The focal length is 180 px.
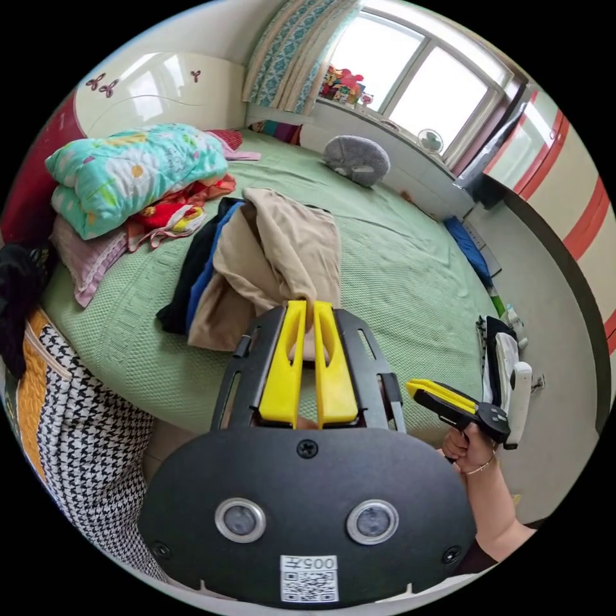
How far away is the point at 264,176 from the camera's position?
0.652 metres

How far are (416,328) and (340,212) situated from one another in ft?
1.694

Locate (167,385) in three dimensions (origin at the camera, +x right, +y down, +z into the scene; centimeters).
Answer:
(-24.6, 12.7, 23.4)

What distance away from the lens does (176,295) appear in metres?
0.257

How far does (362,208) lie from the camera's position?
78.5cm

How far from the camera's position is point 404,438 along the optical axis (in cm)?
4.8

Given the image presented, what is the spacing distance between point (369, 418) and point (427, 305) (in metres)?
0.630

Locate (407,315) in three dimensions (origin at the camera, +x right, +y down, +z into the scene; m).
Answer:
(0.289, 0.010, 0.488)

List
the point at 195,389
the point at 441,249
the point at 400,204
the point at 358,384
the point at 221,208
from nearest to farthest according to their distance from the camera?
the point at 358,384, the point at 195,389, the point at 221,208, the point at 441,249, the point at 400,204

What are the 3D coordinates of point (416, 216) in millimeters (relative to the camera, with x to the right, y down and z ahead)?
(829, -745, 1151)

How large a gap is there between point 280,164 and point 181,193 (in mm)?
670

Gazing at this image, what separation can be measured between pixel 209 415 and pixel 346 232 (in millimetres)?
637

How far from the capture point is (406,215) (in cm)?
105.6

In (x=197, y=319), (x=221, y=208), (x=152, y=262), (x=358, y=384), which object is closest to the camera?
(x=358, y=384)

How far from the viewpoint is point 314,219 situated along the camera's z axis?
41.7 cm

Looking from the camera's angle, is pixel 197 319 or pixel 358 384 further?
pixel 197 319

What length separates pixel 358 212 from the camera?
727 mm

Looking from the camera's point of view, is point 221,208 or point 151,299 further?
point 221,208

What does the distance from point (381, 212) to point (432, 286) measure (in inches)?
21.36

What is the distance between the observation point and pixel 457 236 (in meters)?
1.303

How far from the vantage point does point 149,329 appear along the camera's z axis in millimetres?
252

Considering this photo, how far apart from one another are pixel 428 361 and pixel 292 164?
3.827ft

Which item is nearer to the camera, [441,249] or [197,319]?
[197,319]
